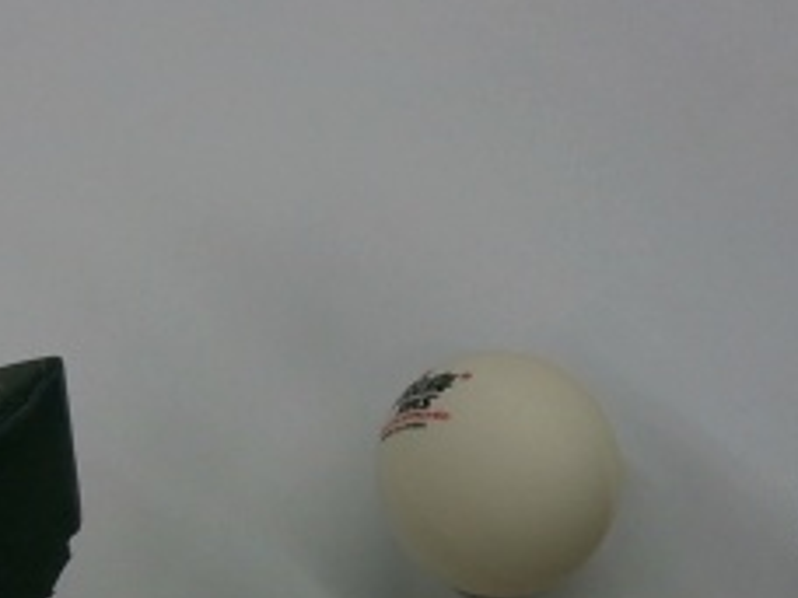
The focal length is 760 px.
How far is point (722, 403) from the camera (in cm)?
16.0
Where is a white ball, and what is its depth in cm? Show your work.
Location: (498, 452)
Endpoints: (411, 386), (584, 559)
Apparent size = √((584 − 411)² + (559 − 386)²) = 245 px
True size ≈ 3.7 cm
Depth = focal length × true size ÷ apparent size = 760 × 3.7 ÷ 245 = 11.5 cm
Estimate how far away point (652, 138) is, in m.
0.20
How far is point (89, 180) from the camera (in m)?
0.18
